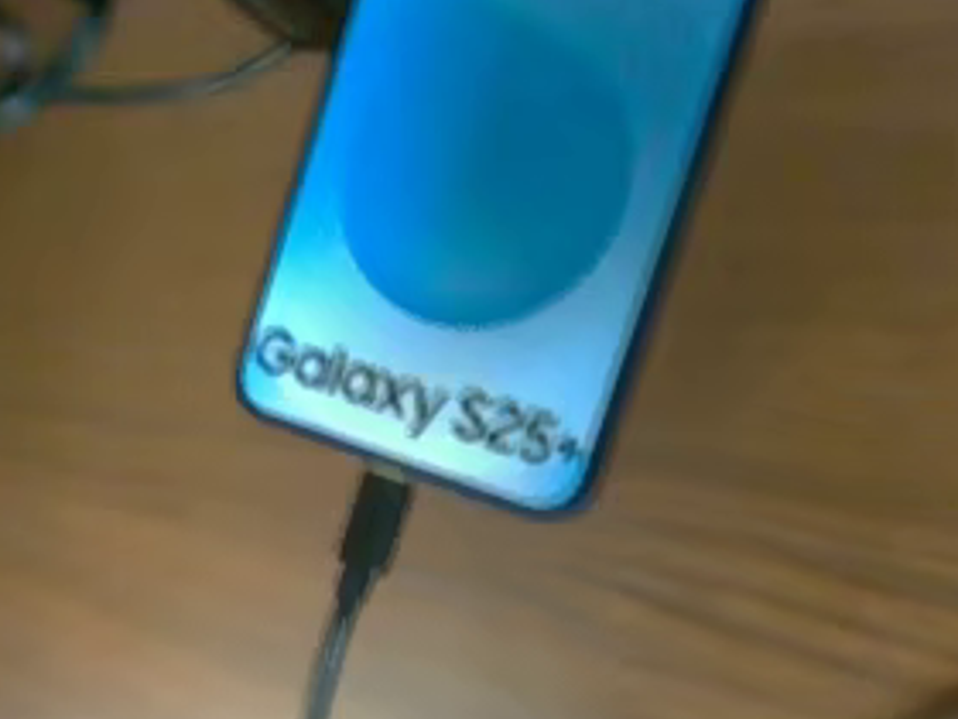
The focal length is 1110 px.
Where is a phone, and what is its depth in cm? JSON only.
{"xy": [549, 22], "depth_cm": 18.8}
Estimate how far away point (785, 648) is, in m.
0.28
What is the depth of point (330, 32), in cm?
24.8
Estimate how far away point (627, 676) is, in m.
0.31
